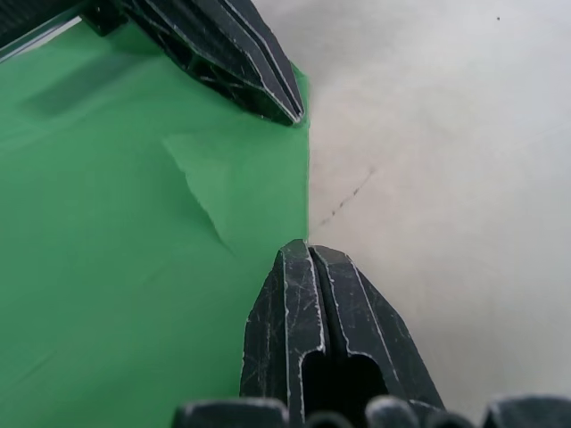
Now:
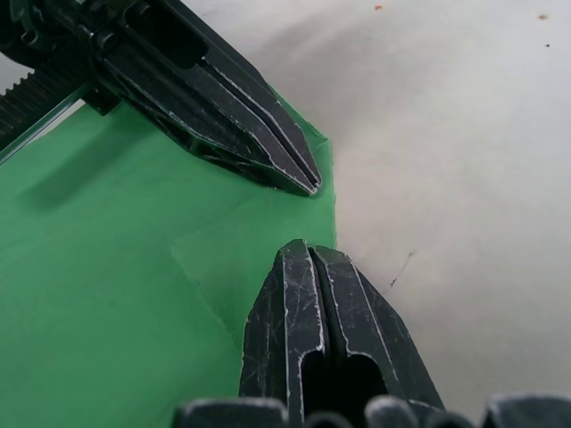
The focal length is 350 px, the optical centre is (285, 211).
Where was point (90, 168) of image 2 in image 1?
[82, 84]
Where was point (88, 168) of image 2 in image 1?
[80, 85]
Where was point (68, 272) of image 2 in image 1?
[59, 173]
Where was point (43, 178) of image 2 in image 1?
[34, 90]
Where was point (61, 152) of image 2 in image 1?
[52, 68]
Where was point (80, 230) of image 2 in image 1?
[71, 138]
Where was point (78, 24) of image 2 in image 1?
out of view
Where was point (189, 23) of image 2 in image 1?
out of view
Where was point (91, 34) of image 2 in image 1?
out of view
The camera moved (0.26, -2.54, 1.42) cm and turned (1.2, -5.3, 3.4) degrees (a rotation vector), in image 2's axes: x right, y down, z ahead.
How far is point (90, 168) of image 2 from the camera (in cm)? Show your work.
In image 1: (82, 84)
Lens distortion: small
With the camera's turn undone = (82, 84) rotated by (-1.2, 5.3, -3.4) degrees = (118, 109)
Shift in y = 109 − 168 = -59 px
Pixels from centre = 109 − 211 = -102 px
Depth = (focal length × move down − pixels from centre × move ahead) / shift = (350 × (-2.54) − (-102) × 1.42) / (-59) = (-889 − (-144.84)) / (-59) = -744.16 / (-59) = 12.6 cm
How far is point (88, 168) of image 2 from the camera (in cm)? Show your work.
In image 1: (80, 85)
Lens distortion: small
With the camera's turn undone = (80, 85) rotated by (-1.2, 5.3, -3.4) degrees = (116, 110)
Shift in y = 110 − 168 = -58 px
Pixels from centre = 110 − 211 = -101 px
Depth = (focal length × move down − pixels from centre × move ahead) / shift = (350 × (-2.54) − (-101) × 1.42) / (-58) = (-889 − (-143.42)) / (-58) = -745.58 / (-58) = 12.9 cm
